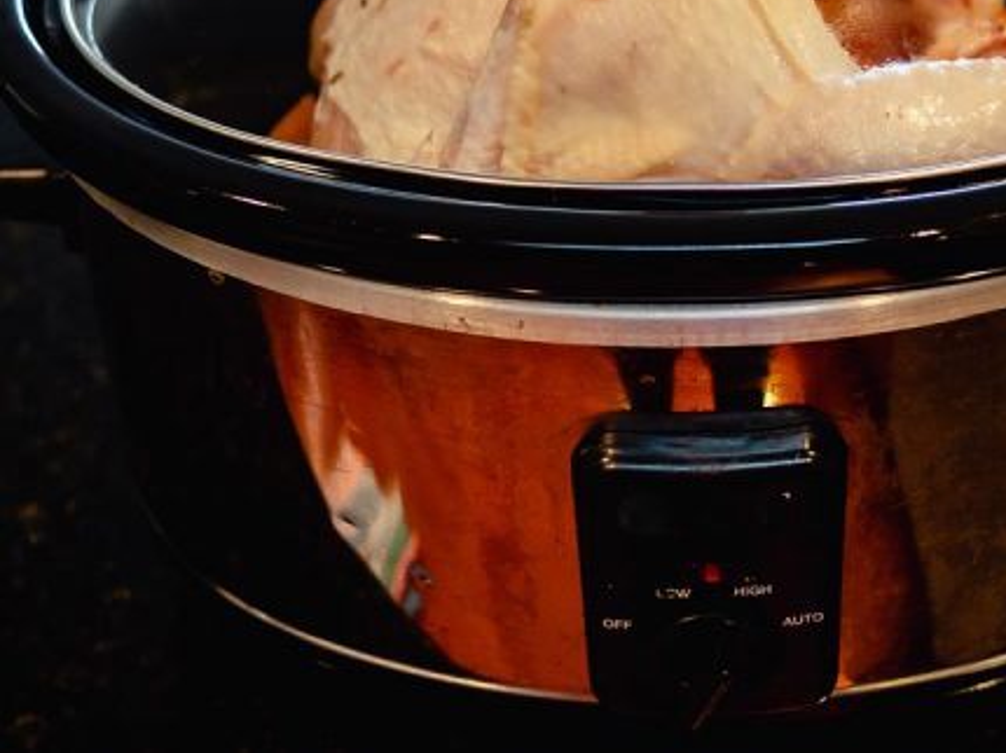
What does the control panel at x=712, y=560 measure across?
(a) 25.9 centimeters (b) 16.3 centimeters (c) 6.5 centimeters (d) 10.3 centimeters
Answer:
c
